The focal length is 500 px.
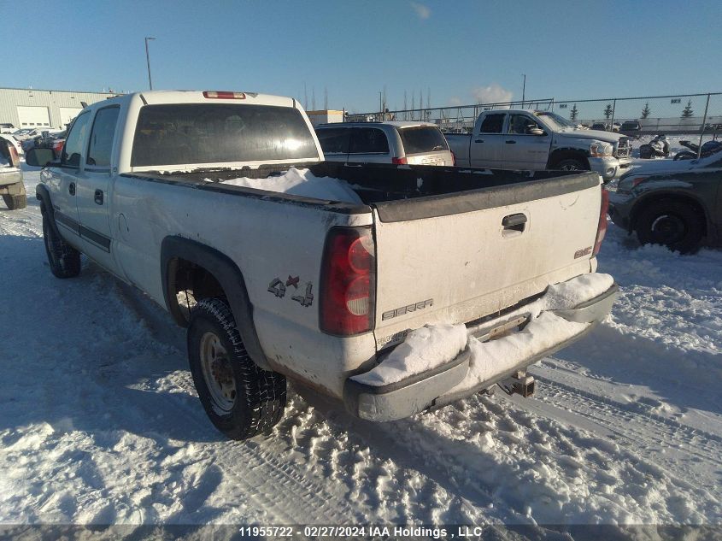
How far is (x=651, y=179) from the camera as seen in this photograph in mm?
6949

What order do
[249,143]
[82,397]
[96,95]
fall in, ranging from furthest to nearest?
[96,95]
[249,143]
[82,397]

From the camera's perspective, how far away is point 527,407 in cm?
329

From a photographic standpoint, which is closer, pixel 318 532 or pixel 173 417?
pixel 318 532

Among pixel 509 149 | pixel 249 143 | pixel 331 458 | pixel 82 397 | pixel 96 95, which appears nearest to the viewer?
pixel 331 458

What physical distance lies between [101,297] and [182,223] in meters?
3.14

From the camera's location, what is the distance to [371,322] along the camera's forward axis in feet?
7.11

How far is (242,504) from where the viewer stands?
2.46 meters

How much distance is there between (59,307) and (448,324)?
452 centimetres

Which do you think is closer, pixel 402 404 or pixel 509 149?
pixel 402 404

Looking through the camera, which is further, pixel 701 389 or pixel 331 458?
pixel 701 389

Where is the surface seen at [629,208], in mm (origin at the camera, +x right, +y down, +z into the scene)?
(3858, -885, 7184)

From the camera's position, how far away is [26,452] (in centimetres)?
283

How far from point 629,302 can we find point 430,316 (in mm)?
3557

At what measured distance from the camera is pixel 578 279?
3.19 metres

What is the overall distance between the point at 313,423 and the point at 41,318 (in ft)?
11.0

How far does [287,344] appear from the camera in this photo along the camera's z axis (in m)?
2.34

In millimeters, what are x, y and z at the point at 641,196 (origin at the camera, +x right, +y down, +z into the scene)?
(3927, -1042, 7000)

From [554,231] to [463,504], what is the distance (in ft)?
5.22

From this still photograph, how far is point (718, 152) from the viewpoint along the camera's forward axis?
22.2ft

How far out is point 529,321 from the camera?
2871mm

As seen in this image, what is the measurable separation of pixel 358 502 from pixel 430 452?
549 mm

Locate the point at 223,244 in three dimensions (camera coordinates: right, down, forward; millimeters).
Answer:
(-730, -136, 2652)
